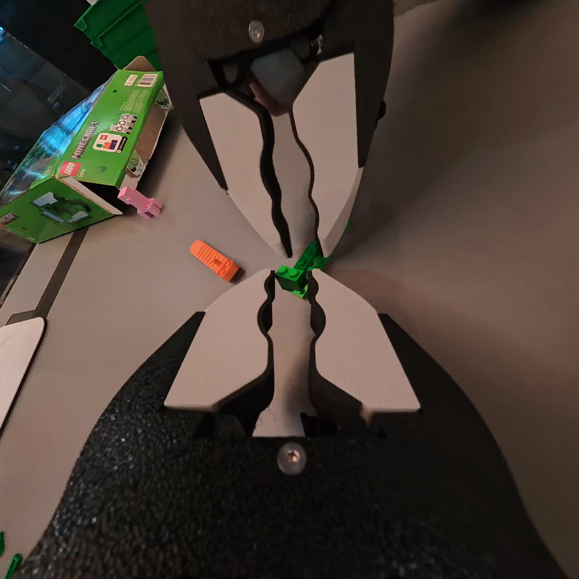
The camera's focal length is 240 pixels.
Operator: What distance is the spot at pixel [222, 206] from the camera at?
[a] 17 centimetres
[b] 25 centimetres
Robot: [b] 25 centimetres
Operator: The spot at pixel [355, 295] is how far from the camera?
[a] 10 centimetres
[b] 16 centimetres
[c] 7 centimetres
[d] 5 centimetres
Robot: [a] 10 centimetres
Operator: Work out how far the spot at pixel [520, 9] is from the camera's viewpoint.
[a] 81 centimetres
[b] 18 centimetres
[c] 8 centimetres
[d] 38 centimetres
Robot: [b] 18 centimetres
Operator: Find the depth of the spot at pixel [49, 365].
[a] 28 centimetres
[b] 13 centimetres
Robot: [a] 28 centimetres
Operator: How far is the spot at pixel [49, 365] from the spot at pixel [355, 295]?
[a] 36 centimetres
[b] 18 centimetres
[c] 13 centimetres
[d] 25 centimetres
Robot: [a] 36 centimetres
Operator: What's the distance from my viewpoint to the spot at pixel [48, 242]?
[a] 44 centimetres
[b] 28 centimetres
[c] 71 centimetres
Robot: [a] 44 centimetres
